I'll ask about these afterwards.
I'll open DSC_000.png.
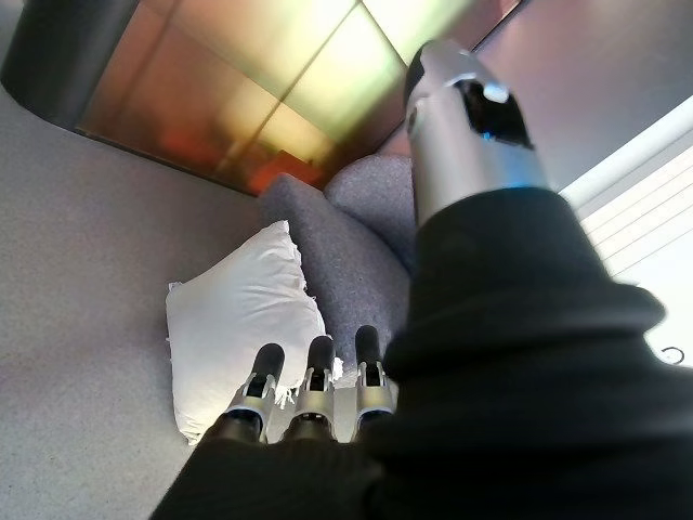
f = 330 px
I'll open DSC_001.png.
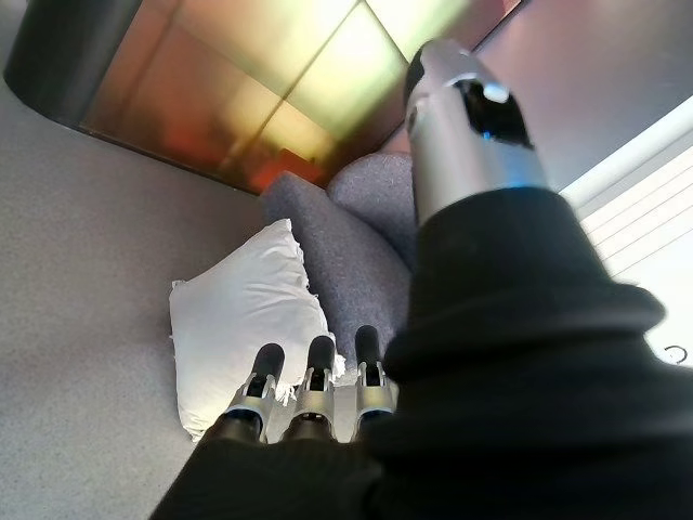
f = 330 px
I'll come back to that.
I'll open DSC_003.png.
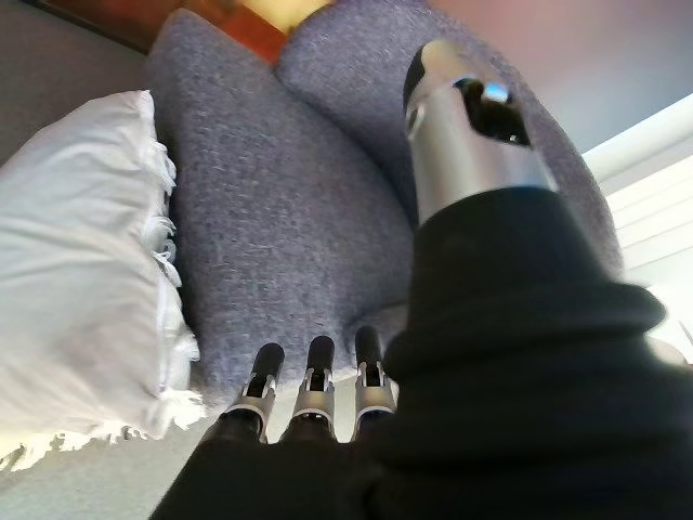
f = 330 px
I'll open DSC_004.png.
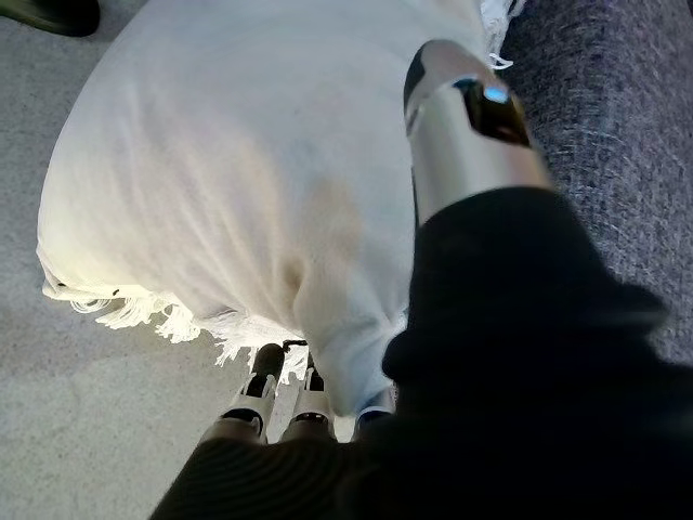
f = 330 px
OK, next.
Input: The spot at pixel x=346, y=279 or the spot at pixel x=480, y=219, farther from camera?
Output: The spot at pixel x=346, y=279
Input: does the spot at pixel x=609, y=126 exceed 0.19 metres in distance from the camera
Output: Yes
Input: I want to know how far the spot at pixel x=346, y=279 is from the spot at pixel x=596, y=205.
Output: 0.223 metres
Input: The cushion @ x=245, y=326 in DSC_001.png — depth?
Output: 0.646 metres
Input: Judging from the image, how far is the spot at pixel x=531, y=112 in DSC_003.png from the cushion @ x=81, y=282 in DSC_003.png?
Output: 0.827 metres
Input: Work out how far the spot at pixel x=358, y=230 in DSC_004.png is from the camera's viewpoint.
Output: 0.103 metres
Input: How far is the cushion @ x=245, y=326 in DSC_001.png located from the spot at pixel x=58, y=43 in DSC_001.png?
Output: 0.859 metres
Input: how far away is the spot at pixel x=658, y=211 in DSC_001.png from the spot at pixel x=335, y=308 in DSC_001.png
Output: 1.928 metres
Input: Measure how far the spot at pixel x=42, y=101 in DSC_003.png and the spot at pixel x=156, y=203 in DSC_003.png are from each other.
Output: 0.564 metres
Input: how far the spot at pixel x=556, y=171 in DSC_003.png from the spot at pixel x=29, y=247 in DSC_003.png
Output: 0.827 metres
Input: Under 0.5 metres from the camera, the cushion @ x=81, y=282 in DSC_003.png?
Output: Yes
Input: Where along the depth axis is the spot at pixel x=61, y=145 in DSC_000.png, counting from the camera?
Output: 0.883 metres
